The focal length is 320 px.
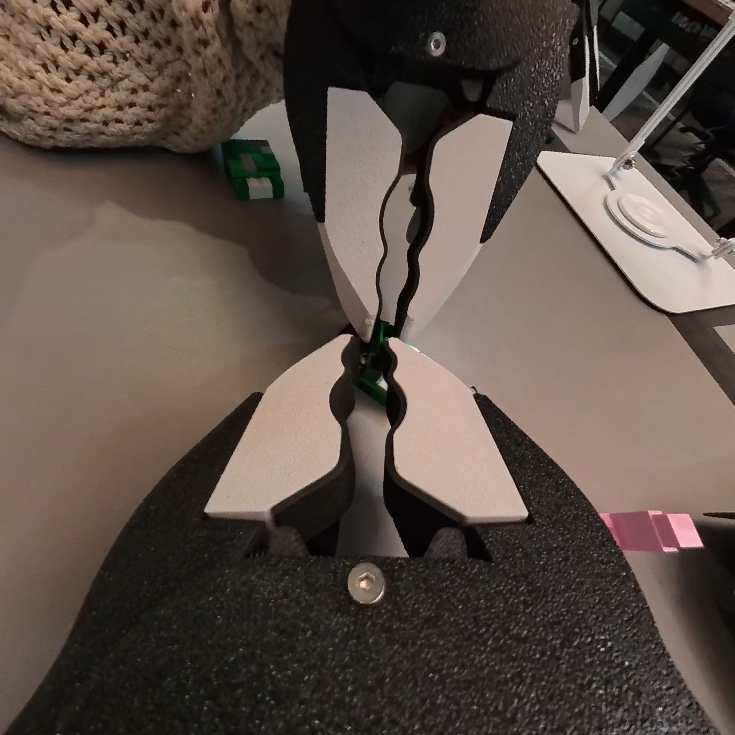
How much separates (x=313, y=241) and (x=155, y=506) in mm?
188

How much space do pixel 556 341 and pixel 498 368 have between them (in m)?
0.06

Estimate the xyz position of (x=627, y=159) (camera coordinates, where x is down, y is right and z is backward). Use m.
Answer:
(-0.228, 0.283, -0.341)

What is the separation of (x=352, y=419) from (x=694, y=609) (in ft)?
0.64

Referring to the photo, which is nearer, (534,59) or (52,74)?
(534,59)

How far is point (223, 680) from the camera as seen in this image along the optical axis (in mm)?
41

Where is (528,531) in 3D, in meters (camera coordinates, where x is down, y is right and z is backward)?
(0.031, 0.031, -0.061)

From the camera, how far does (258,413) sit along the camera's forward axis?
0.09m

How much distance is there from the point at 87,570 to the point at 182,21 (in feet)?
0.76

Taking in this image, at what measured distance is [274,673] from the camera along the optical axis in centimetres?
4.1

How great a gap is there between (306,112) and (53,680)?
14.2 centimetres

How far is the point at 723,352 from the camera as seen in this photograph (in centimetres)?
26.5

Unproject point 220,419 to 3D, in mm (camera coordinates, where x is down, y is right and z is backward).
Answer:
(24, -69, -149)

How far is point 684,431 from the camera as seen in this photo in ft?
0.70

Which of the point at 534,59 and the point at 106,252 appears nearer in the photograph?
the point at 534,59

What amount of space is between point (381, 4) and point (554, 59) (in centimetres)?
5.8

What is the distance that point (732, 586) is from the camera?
16.9cm

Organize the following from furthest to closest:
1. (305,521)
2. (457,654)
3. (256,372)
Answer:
(256,372)
(305,521)
(457,654)

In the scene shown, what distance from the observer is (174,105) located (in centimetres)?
18.4

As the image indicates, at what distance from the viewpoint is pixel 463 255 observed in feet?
0.41

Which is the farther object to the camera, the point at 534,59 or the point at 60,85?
the point at 60,85

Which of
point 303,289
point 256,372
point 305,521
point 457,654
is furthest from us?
point 303,289

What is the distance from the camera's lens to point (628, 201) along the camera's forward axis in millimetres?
327
